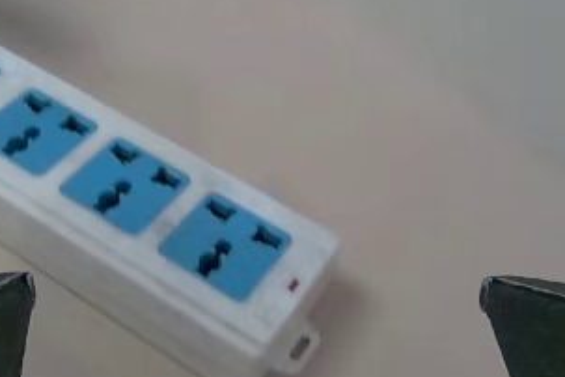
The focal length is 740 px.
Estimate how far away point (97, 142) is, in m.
0.26
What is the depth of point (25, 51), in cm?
32.8
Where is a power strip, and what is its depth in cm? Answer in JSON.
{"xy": [187, 254], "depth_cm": 23.4}
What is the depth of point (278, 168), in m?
0.30
